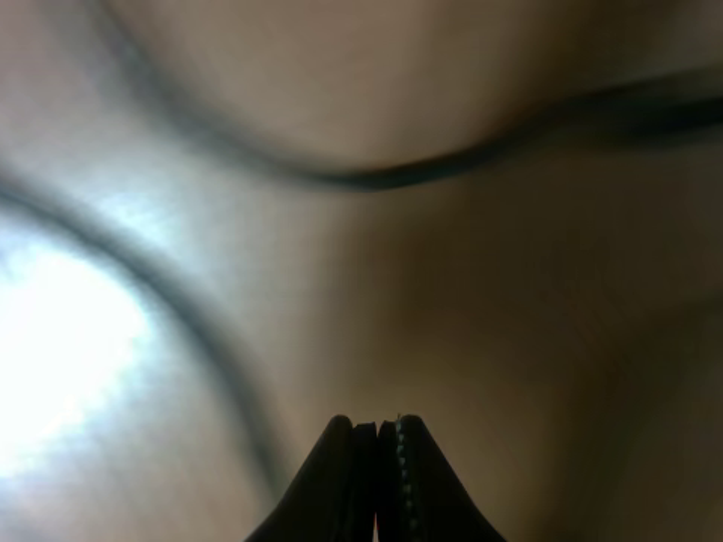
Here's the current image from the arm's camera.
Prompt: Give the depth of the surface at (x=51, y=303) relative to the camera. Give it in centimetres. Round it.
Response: ~11 cm

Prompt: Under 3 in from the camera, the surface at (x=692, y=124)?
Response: no

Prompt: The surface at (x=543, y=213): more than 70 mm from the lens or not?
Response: yes

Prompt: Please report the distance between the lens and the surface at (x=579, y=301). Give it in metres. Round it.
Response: ~0.13 m

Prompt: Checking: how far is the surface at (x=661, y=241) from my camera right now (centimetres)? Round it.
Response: ~12 cm

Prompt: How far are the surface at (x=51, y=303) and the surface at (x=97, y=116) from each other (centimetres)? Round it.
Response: ~4 cm

